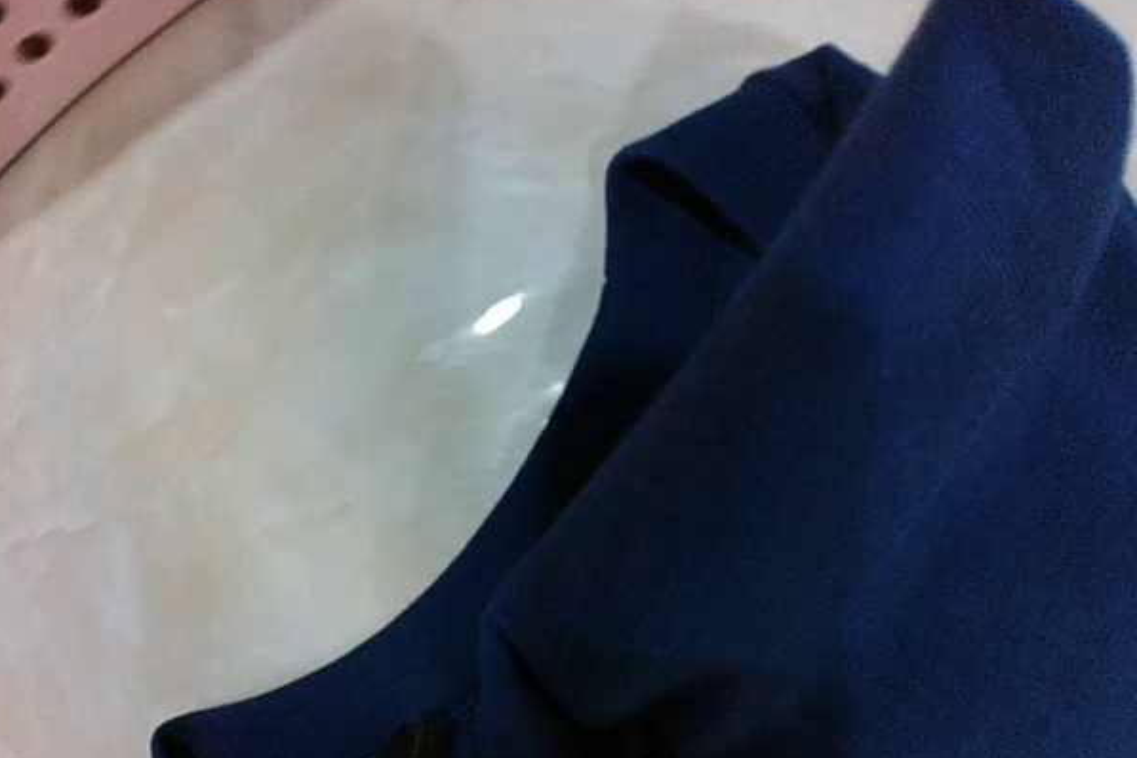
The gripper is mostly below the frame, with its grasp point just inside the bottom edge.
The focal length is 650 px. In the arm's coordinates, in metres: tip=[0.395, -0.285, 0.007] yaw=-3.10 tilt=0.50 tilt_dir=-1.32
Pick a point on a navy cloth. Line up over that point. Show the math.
Navy cloth: at (833, 450)
Spot straight below the gripper: (525, 756)
Offset right in the picture ≈ 0.043 m
Offset up in the picture ≈ 0.048 m
Picture right, in the arm's axes = (cos(yaw), sin(yaw)) = (cos(-3.10), sin(-3.10)) = (-0.999, -0.042)
Picture up, in the arm's axes = (-sin(yaw), cos(yaw)) = (0.042, -0.999)
Move = offset right × picture right + offset up × picture up = 0.043 × (-0.999, -0.042) + 0.048 × (0.042, -0.999) = (-0.041, -0.050) m
New position = tip + move = (0.395, -0.285) + (-0.041, -0.050) = (0.354, -0.335) m
Distance to move = √((-0.041)² + (-0.050)²) = 0.065 m
Lined up already (within 0.02 m)? 0.065 ≥ 0.02, so no
